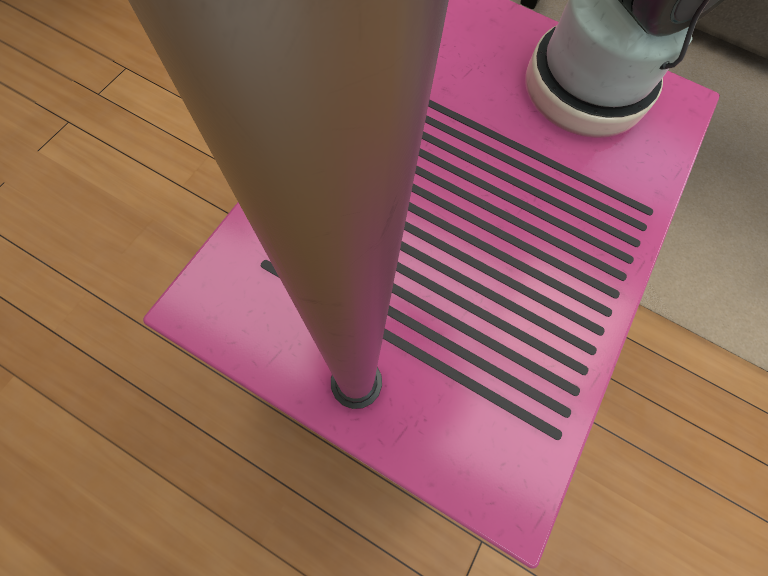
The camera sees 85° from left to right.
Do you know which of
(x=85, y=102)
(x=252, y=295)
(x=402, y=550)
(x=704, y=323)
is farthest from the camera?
(x=85, y=102)

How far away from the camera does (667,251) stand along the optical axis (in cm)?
125.0

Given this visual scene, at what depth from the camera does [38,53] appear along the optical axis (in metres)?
1.398

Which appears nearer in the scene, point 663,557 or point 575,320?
point 575,320

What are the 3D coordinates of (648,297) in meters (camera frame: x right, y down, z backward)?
(0.759, 0.027, -1.199)

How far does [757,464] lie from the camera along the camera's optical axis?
3.502 feet

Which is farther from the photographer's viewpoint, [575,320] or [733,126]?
[733,126]

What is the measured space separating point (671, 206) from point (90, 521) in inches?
51.71

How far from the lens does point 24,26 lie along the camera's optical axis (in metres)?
1.433

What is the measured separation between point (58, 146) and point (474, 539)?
1618 mm

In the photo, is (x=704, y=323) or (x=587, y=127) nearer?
(x=587, y=127)

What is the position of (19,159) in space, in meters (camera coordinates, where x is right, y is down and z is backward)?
(-1.102, -0.388, -1.263)

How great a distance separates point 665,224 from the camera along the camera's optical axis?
0.571 metres

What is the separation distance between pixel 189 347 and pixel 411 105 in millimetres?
497

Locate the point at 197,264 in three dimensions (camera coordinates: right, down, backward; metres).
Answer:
(-0.233, -0.029, -0.522)

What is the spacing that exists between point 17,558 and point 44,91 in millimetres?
1335

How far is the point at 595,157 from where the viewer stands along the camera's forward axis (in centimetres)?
60.3

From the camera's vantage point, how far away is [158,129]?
1320mm

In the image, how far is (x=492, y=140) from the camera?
23.79 inches

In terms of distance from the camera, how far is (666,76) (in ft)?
2.165

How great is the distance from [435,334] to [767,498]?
114.4cm

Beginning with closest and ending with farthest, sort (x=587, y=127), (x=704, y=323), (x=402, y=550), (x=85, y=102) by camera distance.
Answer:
1. (x=587, y=127)
2. (x=402, y=550)
3. (x=704, y=323)
4. (x=85, y=102)

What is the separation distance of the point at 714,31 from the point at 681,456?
1480mm
